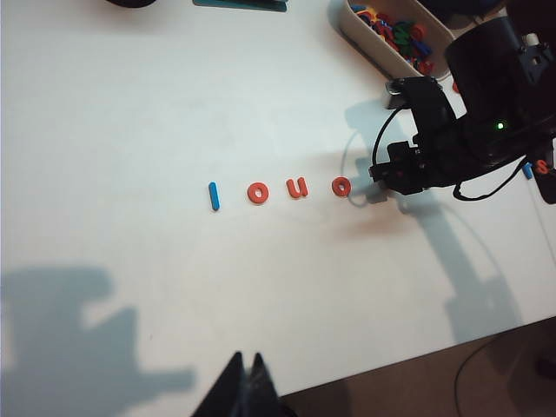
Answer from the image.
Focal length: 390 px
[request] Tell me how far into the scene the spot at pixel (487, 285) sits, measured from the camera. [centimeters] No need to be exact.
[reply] 53 cm
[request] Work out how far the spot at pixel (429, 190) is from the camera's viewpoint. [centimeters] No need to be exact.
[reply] 55 cm
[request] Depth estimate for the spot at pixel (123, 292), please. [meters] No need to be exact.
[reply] 0.38 m
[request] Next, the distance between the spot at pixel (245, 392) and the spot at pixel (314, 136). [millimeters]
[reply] 446 mm
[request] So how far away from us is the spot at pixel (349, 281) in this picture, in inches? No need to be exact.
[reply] 18 in
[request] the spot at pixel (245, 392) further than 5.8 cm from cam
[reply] yes
